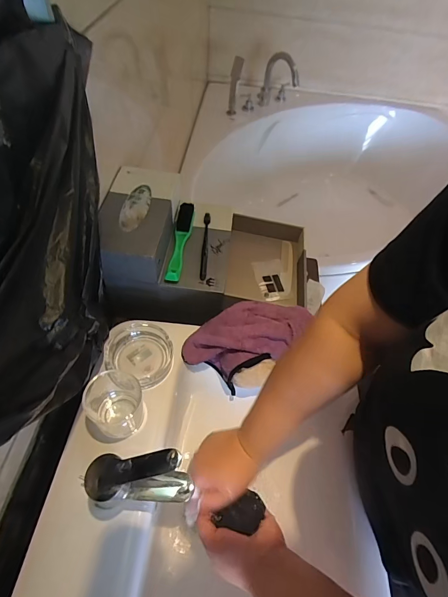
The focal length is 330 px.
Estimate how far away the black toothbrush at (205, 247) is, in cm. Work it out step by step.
Opposite edges: (207, 212), (202, 282)
Actual size across the line of sight ~ 14.2 cm
Size in the image = sqrt((207 - 202)**2 + (282 - 212)**2) = 70 px
Distance from the camera = focal length * actual size / size in the image = 330 * 14.2 / 70 = 66.9 cm
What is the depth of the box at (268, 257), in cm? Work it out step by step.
Opposite edges: (264, 219), (264, 300)
Actual size across the line of sight ~ 17.4 cm
Size in the image = 300 - 219 = 81 px
Distance from the camera = focal length * actual size / size in the image = 330 * 17.4 / 81 = 70.9 cm
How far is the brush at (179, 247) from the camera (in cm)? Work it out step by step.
Opposite edges: (188, 203), (171, 283)
Actual size across the line of sight ~ 16.4 cm
Size in the image = sqrt((188 - 171)**2 + (283 - 203)**2) = 82 px
Distance from the camera = focal length * actual size / size in the image = 330 * 16.4 / 82 = 66.0 cm
